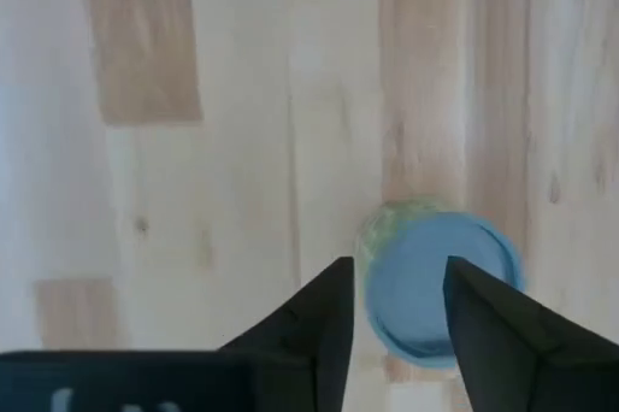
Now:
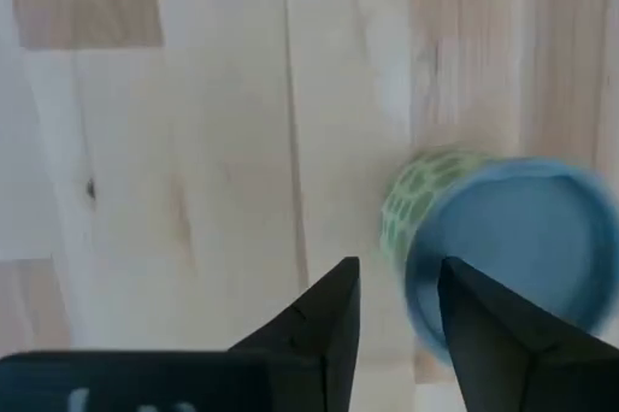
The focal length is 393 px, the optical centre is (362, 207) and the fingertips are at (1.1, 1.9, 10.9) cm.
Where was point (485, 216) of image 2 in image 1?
[424, 253]
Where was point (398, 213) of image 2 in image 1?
[368, 247]
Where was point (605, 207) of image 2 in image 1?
[509, 251]
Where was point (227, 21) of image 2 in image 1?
[248, 104]
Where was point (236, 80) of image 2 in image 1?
[253, 147]
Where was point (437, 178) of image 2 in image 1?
[397, 221]
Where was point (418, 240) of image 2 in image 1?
[381, 269]
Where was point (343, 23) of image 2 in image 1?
[332, 109]
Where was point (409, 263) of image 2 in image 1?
[373, 287]
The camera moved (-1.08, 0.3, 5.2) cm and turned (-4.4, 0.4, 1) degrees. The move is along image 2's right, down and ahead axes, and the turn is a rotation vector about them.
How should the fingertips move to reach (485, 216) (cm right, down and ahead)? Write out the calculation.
Same point in image 1: (424, 253)
Lens distortion: small
With the camera's turn undone = (424, 253) rotated by (4.4, -0.4, -1) degrees = (421, 222)
Parallax in x = 421 - 485 = -64 px
Pixels from centre = 421 - 362 = 59 px
Depth = (focal length * move right - pixels from centre * move ahead) / parallax = (393 * (-1.08) - 59 * 5.2) / (-64) = (-424.44 - 306.8) / (-64) = -731.24 / (-64) = 11.4 cm
Right of the camera = (x - centre x) * depth / focal length = (485 - 362) * 11.4 / 393 = 3.6 cm
Down from the camera = (y - centre y) * depth / focal length = (216 - 207) * 11.4 / 393 = 0.3 cm
Offset = (right, down, depth) - fingertips = (3.6, 0.3, 11.4) - (1.1, 1.9, 10.9) = (2.5, -1.6, 0.5) cm
Would closing now pinch that exact spot? maybe
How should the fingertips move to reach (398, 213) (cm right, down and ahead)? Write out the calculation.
Same point in image 1: (368, 247)
Lens distortion: small
With the camera's turn undone = (368, 247) rotated by (4.4, -0.4, -1) degrees = (366, 217)
Parallax in x = 366 - 398 = -32 px
Pixels from centre = 366 - 362 = 4 px
Depth = (focal length * move right - pixels from centre * move ahead) / parallax = (393 * (-1.08) - 4 * 5.2) / (-32) = (-424.44 - 20.8) / (-32) = -445.24 / (-32) = 13.9 cm
Right of the camera = (x - centre x) * depth / focal length = (398 - 362) * 13.9 / 393 = 1.3 cm
Down from the camera = (y - centre y) * depth / focal length = (213 - 207) * 13.9 / 393 = 0.2 cm
Offset = (right, down, depth) - fingertips = (1.3, 0.2, 13.9) - (1.1, 1.9, 10.9) = (0.2, -1.7, 3.0) cm
Would closing now pinch that exact spot? no
